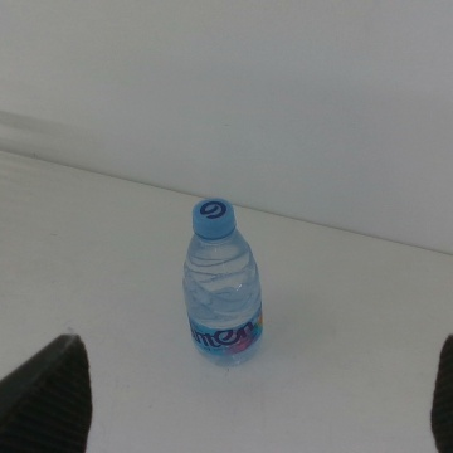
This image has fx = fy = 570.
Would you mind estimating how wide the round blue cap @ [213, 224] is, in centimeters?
It measures about 3.1 centimeters.
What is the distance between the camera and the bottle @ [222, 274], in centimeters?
43.7 centimeters.
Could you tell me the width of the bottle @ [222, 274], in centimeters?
6.0 centimeters, roughly.
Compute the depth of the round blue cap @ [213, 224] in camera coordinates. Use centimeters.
Somewhere near 40.9 centimeters.
